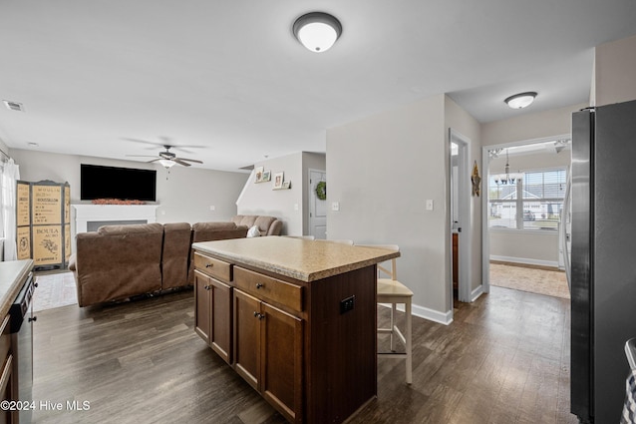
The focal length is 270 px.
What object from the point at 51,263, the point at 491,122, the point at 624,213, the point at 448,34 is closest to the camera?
the point at 624,213

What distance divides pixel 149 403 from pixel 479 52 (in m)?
3.30

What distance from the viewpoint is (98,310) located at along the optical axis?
10.0 feet

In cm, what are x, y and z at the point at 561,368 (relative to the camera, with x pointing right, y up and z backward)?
(179, -115, -198)

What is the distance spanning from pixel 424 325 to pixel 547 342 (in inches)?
39.9

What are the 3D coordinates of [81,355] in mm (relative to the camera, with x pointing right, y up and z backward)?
(-1869, -1134, -2131)

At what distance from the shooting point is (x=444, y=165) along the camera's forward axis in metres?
2.78

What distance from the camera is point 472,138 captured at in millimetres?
3494

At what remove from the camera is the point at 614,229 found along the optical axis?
49.3 inches

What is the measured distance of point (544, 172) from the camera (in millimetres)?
5393

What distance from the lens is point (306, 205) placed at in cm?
579

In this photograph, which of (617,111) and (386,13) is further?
(386,13)

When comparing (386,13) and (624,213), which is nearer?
(624,213)

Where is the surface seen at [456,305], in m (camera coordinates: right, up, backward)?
(1.68, -1.15, -3.30)

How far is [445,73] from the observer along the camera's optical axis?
2384 mm

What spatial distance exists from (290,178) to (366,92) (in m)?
3.46

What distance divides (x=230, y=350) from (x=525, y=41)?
2979mm

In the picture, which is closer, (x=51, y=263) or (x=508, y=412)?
(x=508, y=412)

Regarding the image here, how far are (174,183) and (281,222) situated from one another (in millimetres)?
3544

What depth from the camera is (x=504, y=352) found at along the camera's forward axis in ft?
7.27

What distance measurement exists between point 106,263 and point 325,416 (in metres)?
3.05

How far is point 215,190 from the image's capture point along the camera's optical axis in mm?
8257

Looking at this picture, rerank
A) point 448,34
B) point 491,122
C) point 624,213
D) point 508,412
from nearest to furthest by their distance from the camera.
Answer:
point 624,213 < point 508,412 < point 448,34 < point 491,122
